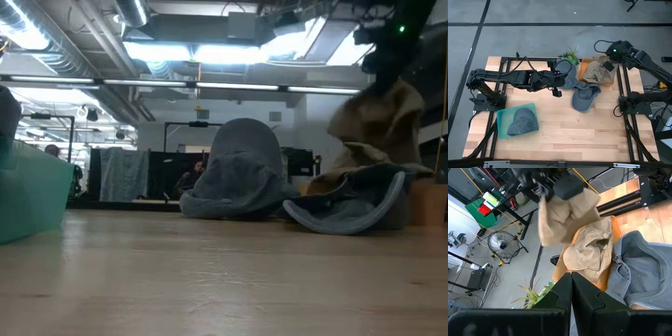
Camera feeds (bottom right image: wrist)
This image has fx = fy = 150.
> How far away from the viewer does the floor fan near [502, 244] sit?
8.6 ft
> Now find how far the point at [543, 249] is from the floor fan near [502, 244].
2.6 ft
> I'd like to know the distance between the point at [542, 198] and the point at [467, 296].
11.9 ft
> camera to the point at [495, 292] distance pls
8.8 ft
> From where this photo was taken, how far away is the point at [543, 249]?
7.9 ft
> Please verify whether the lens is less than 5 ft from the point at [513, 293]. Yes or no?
no
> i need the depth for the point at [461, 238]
15.4 ft
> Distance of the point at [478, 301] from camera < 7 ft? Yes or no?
no
